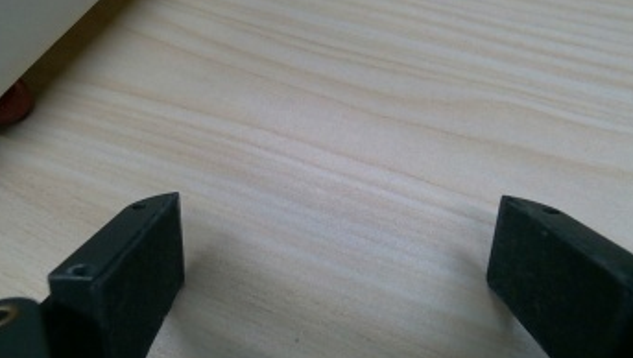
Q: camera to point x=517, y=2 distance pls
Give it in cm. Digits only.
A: 16.1
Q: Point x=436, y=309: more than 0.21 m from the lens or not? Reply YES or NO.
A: NO
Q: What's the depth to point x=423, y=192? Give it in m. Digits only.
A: 0.115
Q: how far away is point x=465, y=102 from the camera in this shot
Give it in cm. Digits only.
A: 13.3
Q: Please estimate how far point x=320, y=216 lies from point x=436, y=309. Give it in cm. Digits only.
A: 3.7
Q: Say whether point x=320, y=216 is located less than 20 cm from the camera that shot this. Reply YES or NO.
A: YES
